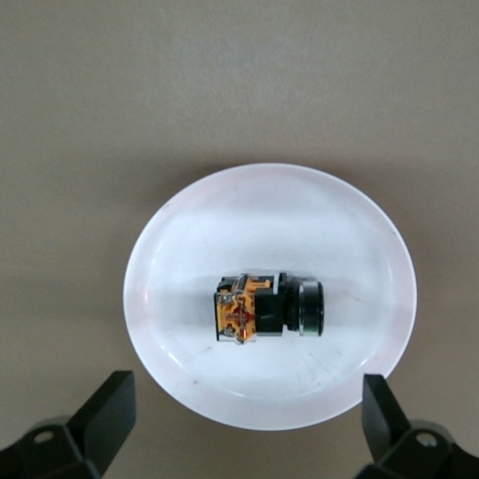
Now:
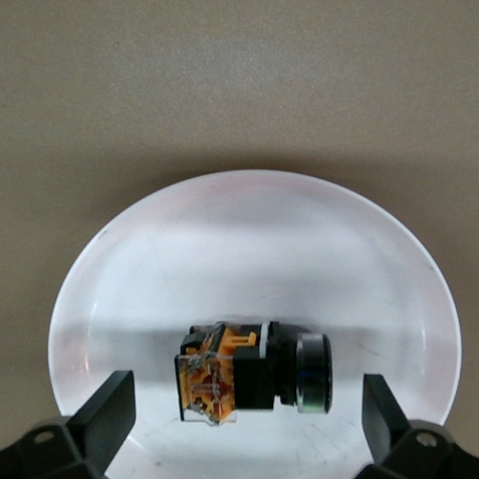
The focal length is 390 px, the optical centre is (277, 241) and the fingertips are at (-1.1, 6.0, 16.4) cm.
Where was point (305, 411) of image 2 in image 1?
[305, 334]
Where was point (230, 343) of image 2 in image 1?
[252, 287]
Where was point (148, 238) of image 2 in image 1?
[193, 212]
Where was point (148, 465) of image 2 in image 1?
[188, 382]
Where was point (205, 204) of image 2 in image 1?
[235, 187]
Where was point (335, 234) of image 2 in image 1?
[328, 210]
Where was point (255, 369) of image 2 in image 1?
[270, 302]
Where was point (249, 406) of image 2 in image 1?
[265, 330]
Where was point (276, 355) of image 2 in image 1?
[285, 295]
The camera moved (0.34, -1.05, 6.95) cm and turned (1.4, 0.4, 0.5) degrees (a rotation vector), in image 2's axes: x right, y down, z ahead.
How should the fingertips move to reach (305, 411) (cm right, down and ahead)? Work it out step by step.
Match in image 1: (305, 334)
Lens distortion: small
Corrected for the turn = (305, 334) rotated by (-1.4, -0.4, -0.5) degrees = (303, 344)
Shift in y = 344 - 411 = -67 px
Pixels from centre = 344 - 241 = 103 px
Depth = (focal length * move down - pixels from centre * move ahead) / shift = (390 * (-1.05) - 103 * 6.95) / (-67) = (-409.5 - 715.85) / (-67) = -1125.35 / (-67) = 16.8 cm
Right of the camera = (x - centre x) * depth / focal length = (305 - 277) * 16.8 / 390 = 1.2 cm
Down from the camera = (y - centre y) * depth / focal length = (411 - 241) * 16.8 / 390 = 7.3 cm
From the fingertips = (right, down, depth) - fingertips = (1.2, 7.3, 16.8) - (-1.1, 6.0, 16.4) = (2.3, 1.3, 0.4) cm
Between the fingers? maybe
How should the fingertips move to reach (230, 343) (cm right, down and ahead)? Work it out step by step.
Match in image 1: (252, 287)
Lens distortion: small
Corrected for the turn = (252, 287) rotated by (-1.4, -0.4, -0.5) degrees = (250, 297)
Shift in y = 297 - 343 = -46 px
Pixels from centre = 297 - 241 = 56 px
Depth = (focal length * move down - pixels from centre * move ahead) / shift = (390 * (-1.05) - 56 * 6.95) / (-46) = (-409.5 - 389.2) / (-46) = -798.7 / (-46) = 17.4 cm
Right of the camera = (x - centre x) * depth / focal length = (230 - 277) * 17.4 / 390 = -2.1 cm
Down from the camera = (y - centre y) * depth / focal length = (343 - 241) * 17.4 / 390 = 4.6 cm
From the fingertips = (right, down, depth) - fingertips = (-2.1, 4.6, 17.4) - (-1.1, 6.0, 16.4) = (-1.0, -1.4, 1.0) cm
Between the fingers? maybe
